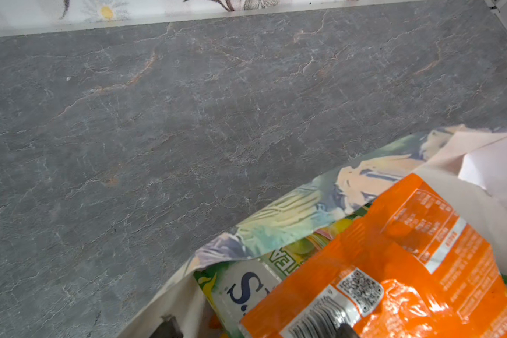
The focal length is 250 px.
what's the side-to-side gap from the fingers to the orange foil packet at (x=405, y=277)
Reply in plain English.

6.7 centimeters right, approximately.

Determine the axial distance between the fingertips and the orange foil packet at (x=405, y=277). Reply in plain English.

Approximately 1.9 centimeters.

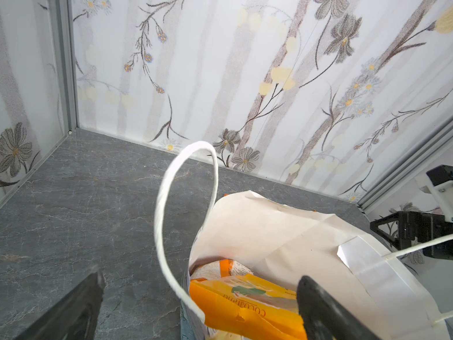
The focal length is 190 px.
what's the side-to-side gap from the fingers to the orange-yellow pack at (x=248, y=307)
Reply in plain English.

4.5 centimeters right, approximately.

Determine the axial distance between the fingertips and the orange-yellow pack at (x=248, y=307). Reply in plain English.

Approximately 4.2 centimeters.

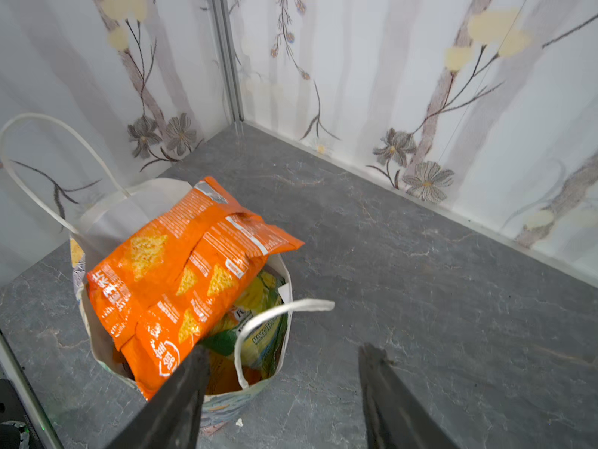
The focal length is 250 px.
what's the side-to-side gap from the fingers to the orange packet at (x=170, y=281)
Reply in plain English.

8.1 centimeters left, approximately.

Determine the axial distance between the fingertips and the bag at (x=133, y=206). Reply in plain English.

Approximately 20.8 centimeters.

